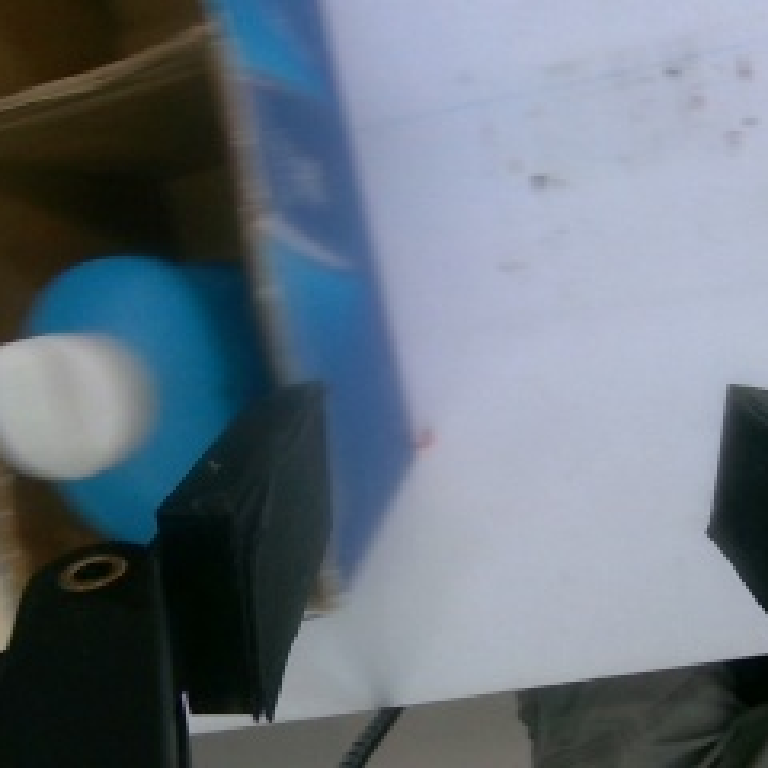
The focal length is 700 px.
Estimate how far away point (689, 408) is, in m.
0.341
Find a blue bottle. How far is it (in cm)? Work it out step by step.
Pixel: (155, 328)
Edges: (42, 479), (200, 265)
Apparent span = √((200 − 42)² + (479 − 265)²) = 266 px
Real span ≈ 6.9 cm
Distance from the camera = focal length × real span ÷ apparent span = 700 × 6.9 ÷ 266 = 18.2 cm
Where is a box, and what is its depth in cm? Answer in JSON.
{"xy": [312, 225], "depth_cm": 22.4}
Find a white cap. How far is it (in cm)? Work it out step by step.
Pixel: (59, 401)
Edges: (64, 334), (64, 478)
Apparent span = 478 − 334 = 144 px
Real span ≈ 3.2 cm
Distance from the camera = focal length × real span ÷ apparent span = 700 × 3.2 ÷ 144 = 15.6 cm
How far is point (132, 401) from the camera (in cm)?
16.0
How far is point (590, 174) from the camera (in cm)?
32.3
